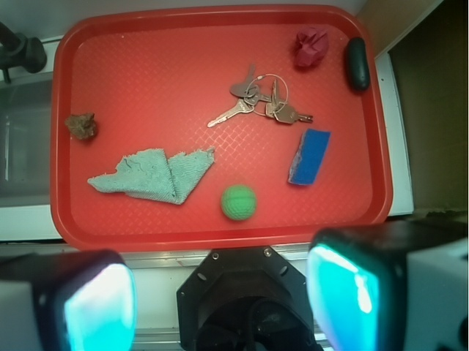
Set the gripper width for the rock @ 80,126: how wide is it?
Approximately 3.2 centimeters
Distance, the tray @ 183,235 to the rock @ 80,126?
Approximately 17.4 centimeters
Range to the rock @ 80,126?
Approximately 27.2 centimeters
